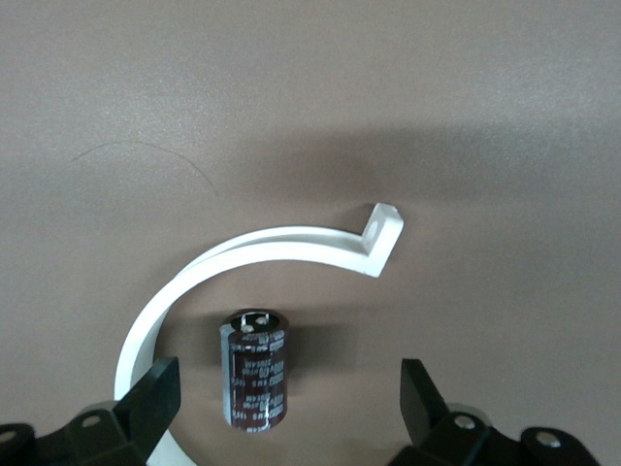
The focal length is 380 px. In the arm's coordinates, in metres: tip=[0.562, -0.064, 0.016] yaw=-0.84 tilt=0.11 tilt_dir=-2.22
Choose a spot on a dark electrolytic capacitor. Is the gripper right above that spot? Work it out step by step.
Dark electrolytic capacitor: pixel (253, 335)
Going straight down, the gripper lands at: (290, 374)
Gap right in the image ≈ -0.015 m
Gap up in the image ≈ 0.023 m
Image right, in the arm's axes = (cos(yaw), sin(yaw)) = (cos(-0.84), sin(-0.84)) = (0.667, -0.745)
Image up, in the arm's axes = (-sin(yaw), cos(yaw)) = (0.745, 0.667)
Move = gap right × image right + gap up × image up = -0.015 × (0.667, -0.745) + 0.023 × (0.745, 0.667) = (0.007, 0.027) m
New position = tip + move = (0.562, -0.064) + (0.007, 0.027) = (0.569, -0.037) m
Length of the move = √(0.007² + 0.027²) = 0.028 m
Lined up (within 0.02 m)? 0.028 ≥ 0.02, so no
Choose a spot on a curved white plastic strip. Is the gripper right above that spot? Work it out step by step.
Curved white plastic strip: pixel (363, 252)
Going straight down, the gripper lands at: (290, 374)
Gap right in the image ≈ 0.032 m
Gap up in the image ≈ 0.056 m
Image right, in the arm's axes = (cos(yaw), sin(yaw)) = (cos(-0.84), sin(-0.84)) = (0.667, -0.745)
Image up, in the arm's axes = (-sin(yaw), cos(yaw)) = (0.745, 0.667)
Move = gap right × image right + gap up × image up = 0.032 × (0.667, -0.745) + 0.056 × (0.745, 0.667) = (0.063, 0.014) m
New position = tip + move = (0.562, -0.064) + (0.063, 0.014) = (0.625, -0.050) m
Length of the move = √(0.063² + 0.014²) = 0.065 m
Lined up (within 0.02 m)? 0.065 ≥ 0.02, so no
